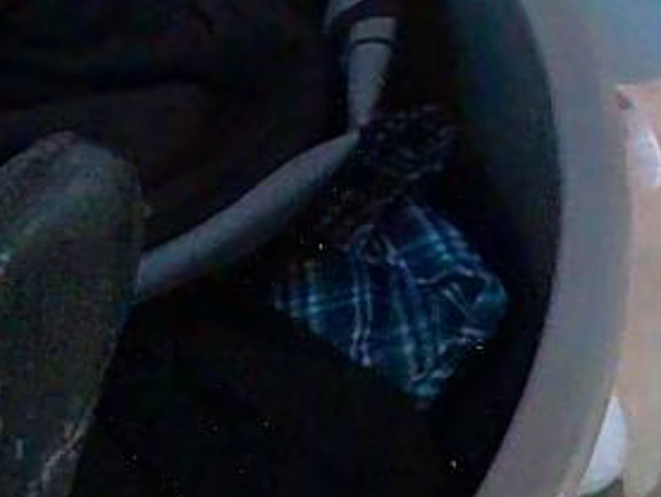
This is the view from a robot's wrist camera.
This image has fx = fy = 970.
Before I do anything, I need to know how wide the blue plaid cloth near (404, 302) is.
about 1.9 inches
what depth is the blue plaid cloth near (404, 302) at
about 10.3 inches
